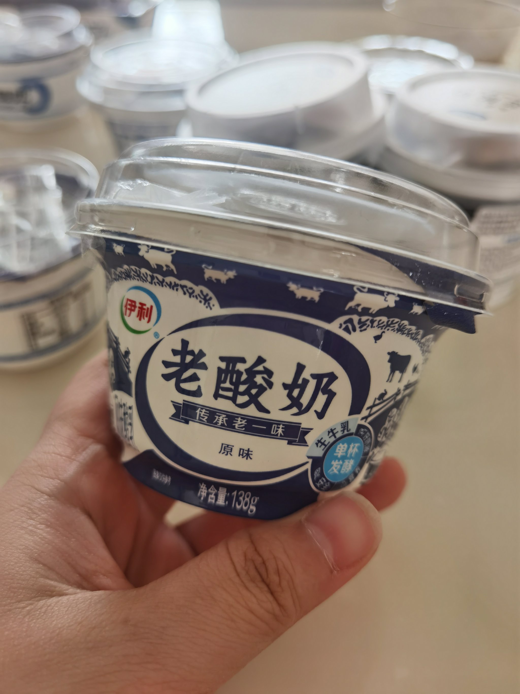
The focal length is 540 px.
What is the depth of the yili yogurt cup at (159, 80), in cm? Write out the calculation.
Endpoints: (88, 60), (233, 59)
True size ≈ 8.3 cm
Apparent size = √((233 − 88)² + (60 − 59)²) = 145 px
Depth = focal length × true size ÷ apparent size = 540 × 8.3 ÷ 145 = 30.9 cm
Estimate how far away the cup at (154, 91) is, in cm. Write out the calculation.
Endpoints: (89, 58), (235, 57)
True size ≈ 8.4 cm
Apparent size = √((235 − 89)² + (58 − 57)²) = 146 px
Depth = focal length × true size ÷ apparent size = 540 × 8.4 ÷ 146 = 31.1 cm
